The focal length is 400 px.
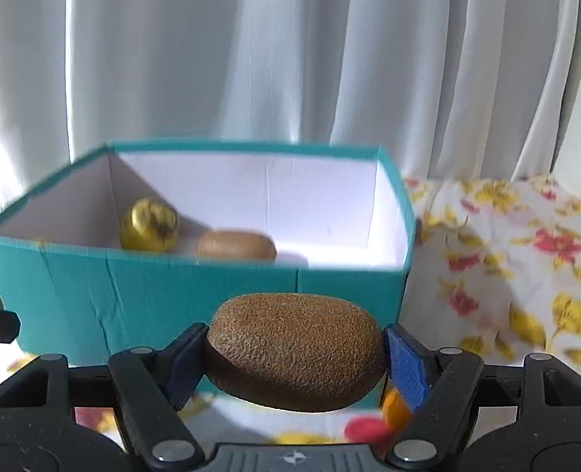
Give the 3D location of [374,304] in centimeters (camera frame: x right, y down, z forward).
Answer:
(4.1, 3.3, 19.6)

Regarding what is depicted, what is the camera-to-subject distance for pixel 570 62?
0.470 metres

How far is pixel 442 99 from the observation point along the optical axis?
1.645ft

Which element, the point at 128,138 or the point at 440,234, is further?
the point at 128,138

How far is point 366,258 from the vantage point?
0.395m

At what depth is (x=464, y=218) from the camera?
46.0 cm

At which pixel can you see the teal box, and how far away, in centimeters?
(157,297), 20.8 centimeters

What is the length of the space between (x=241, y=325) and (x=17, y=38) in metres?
0.495

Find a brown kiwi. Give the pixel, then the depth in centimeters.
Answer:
(296, 360), 11.0 centimeters

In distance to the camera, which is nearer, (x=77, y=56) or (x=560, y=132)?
(x=77, y=56)

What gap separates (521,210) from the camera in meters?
0.487

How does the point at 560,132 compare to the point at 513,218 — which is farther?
the point at 560,132

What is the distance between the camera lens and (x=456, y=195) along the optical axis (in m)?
0.520

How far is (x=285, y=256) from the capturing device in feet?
1.296

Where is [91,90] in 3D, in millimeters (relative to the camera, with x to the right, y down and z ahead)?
(-239, -174, 429)

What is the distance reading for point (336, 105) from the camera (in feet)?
1.639

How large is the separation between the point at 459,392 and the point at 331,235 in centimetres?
33.5

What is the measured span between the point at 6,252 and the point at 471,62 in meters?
0.546

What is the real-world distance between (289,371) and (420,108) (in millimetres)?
476
